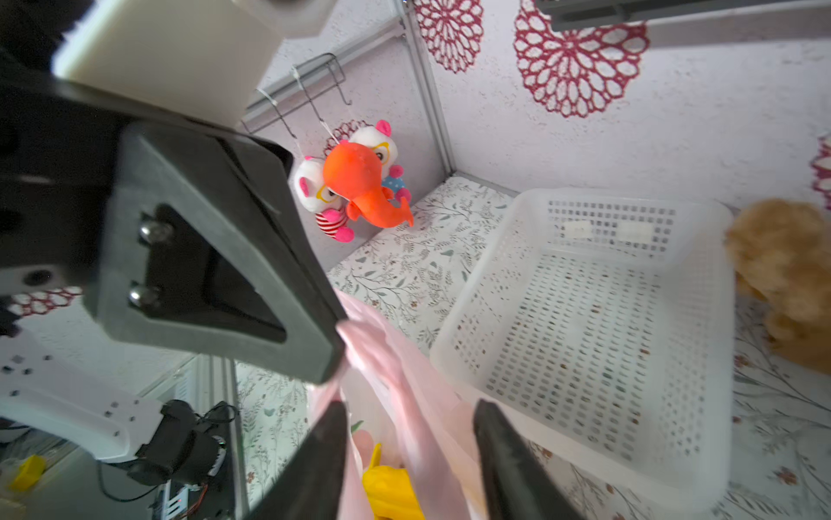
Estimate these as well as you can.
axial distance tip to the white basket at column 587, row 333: 26.8 centimetres
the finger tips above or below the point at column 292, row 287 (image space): below
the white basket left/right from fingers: right by 25.0 centimetres
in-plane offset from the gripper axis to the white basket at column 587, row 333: right by 25.0 centimetres; down by 19.3 centimetres
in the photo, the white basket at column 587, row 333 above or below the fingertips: above
